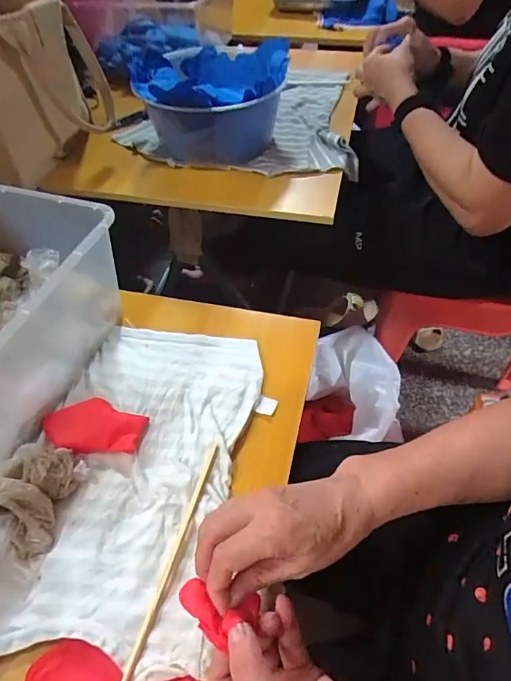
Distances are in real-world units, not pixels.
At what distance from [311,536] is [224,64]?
2.385 ft

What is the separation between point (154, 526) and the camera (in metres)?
0.392

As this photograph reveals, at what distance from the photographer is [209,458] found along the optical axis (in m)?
0.421

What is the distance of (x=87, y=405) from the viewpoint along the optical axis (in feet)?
1.508

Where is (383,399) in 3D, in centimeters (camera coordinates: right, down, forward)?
(24.5, 11.3, 81.7)

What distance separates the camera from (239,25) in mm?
1438

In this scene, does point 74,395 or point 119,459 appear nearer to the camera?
point 119,459

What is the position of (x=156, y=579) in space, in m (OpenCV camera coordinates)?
(-0.082, 0.199, 0.367)

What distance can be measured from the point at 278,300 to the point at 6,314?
785mm

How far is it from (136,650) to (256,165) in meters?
0.605

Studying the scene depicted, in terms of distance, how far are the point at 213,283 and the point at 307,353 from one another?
74.7 cm

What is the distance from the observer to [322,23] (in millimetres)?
1141

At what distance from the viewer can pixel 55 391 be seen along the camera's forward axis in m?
0.460

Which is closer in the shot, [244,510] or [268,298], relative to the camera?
[244,510]

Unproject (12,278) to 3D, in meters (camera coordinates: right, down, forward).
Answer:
(-0.305, -0.079, 0.551)

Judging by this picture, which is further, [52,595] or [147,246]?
[147,246]

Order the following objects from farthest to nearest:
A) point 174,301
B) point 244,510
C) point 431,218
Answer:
point 431,218, point 174,301, point 244,510

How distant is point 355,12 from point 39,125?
1.099 m

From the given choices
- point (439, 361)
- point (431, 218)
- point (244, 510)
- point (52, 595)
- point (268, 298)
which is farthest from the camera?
point (268, 298)

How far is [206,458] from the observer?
1.383ft

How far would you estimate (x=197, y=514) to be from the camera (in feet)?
1.289

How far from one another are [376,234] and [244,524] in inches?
23.83

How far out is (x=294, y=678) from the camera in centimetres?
29.4
